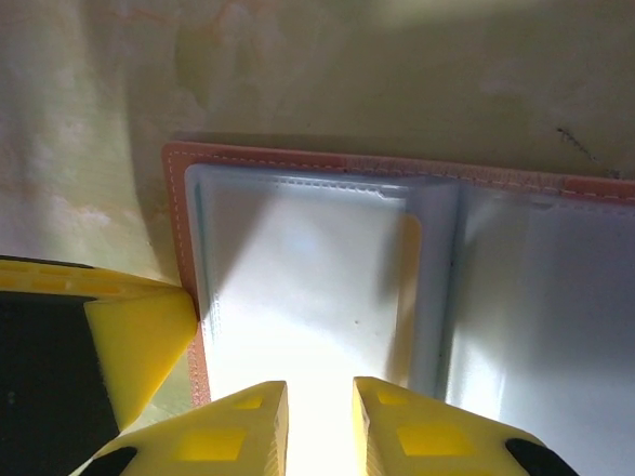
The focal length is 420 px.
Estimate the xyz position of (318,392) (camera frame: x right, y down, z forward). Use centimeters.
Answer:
(0.0, 3.9, 10.6)

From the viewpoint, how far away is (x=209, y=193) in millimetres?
106

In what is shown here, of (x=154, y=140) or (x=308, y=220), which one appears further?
(x=154, y=140)

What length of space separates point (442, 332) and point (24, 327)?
9.2cm

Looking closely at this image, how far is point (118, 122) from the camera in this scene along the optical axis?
131 mm

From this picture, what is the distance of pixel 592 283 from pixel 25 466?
0.123 meters

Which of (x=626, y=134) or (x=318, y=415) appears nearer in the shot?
(x=626, y=134)

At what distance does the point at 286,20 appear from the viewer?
0.095 m

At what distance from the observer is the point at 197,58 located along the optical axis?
10.9 centimetres

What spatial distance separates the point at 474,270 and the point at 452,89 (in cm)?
3.6

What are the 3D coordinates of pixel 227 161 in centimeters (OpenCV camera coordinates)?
(-2.4, -2.1, 11.3)

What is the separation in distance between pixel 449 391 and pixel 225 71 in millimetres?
94

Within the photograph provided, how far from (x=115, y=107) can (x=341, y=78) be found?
78 millimetres

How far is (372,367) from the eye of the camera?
0.312 feet

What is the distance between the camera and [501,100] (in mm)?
79

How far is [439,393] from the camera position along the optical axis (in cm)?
9.6

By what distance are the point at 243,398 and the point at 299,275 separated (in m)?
0.029

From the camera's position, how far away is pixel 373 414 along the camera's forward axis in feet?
0.240

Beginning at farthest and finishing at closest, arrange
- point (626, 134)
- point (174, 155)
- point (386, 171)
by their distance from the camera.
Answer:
point (174, 155), point (386, 171), point (626, 134)

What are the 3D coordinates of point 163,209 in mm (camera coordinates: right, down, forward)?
(-49, -9, 134)

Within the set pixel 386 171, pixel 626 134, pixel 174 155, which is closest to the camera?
pixel 626 134

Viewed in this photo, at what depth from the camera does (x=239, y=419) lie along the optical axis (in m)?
0.072
